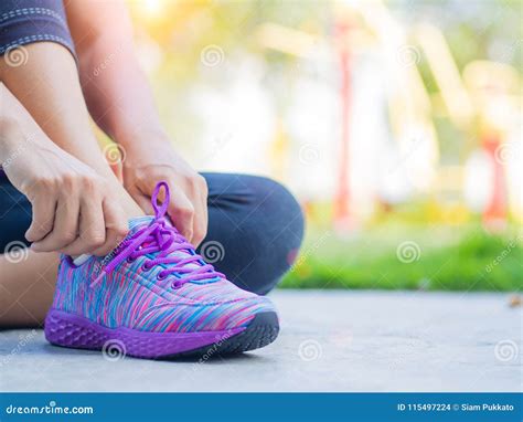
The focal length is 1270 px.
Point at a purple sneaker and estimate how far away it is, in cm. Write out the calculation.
Pixel: (156, 299)
Endpoints: (56, 288), (275, 313)
Size in pixels = √((275 − 56)² + (313 − 288)²) = 220 px
Physical size ≈ 23.9 cm
Distance from the camera = focal length × physical size / size in pixels = 1270 × 23.9 / 220 = 138.0 cm
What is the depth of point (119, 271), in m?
1.389
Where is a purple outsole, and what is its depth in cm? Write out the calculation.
Pixel: (126, 338)
Endpoints: (44, 329), (241, 331)
Size in pixels = √((241 − 44)² + (331 − 329)²) = 197 px
Physical size ≈ 21.6 cm
Distance from the camera = focal length × physical size / size in pixels = 1270 × 21.6 / 197 = 139.2 cm
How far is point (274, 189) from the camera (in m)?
1.782
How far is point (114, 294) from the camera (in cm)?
139.3
